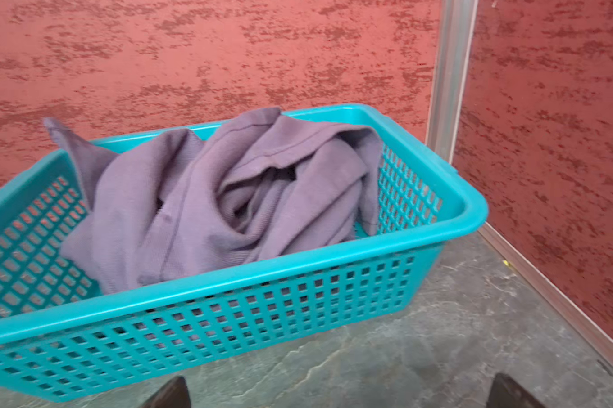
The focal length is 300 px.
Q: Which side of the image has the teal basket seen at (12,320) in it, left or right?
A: left
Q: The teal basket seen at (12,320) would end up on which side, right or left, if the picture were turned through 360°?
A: left
